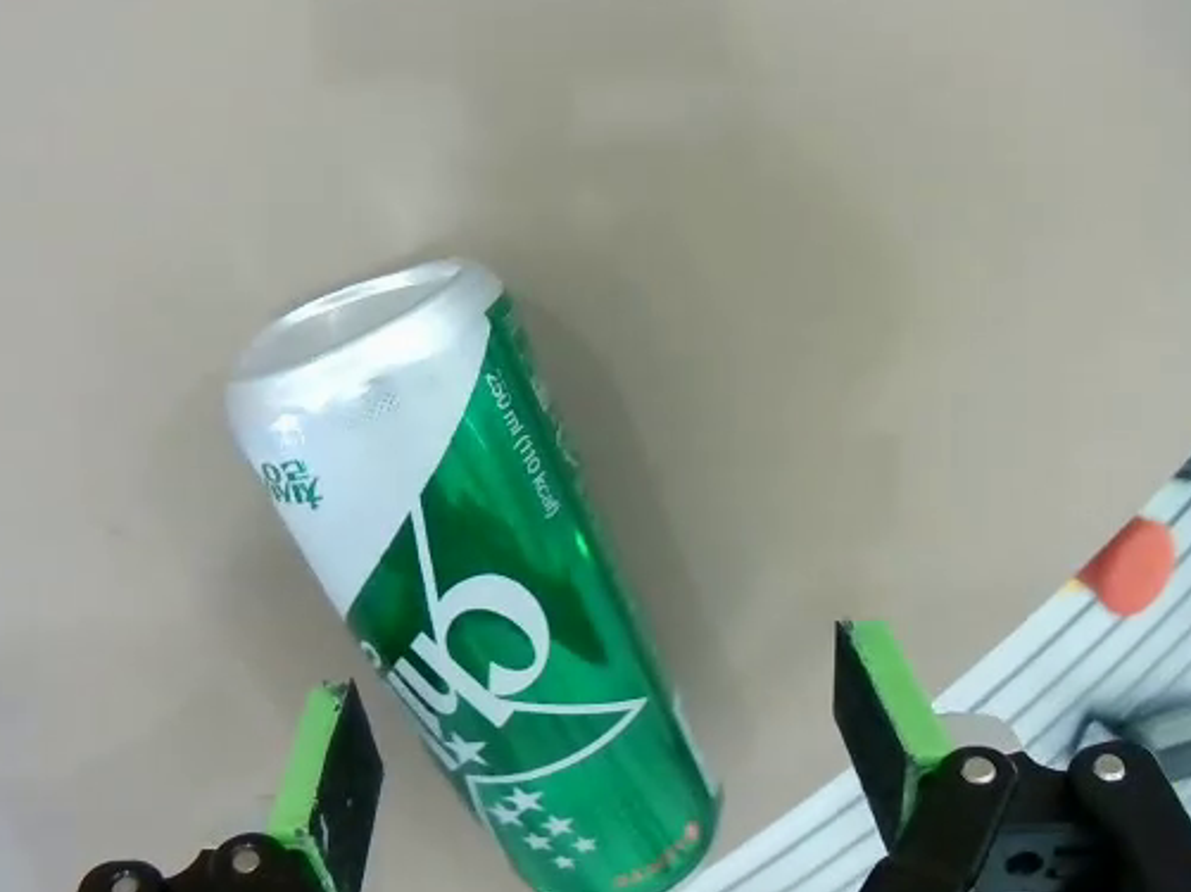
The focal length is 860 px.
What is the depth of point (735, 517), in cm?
19.4
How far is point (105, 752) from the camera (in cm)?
19.0
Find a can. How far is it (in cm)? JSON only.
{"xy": [488, 593], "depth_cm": 13.4}
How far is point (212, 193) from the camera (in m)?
0.156
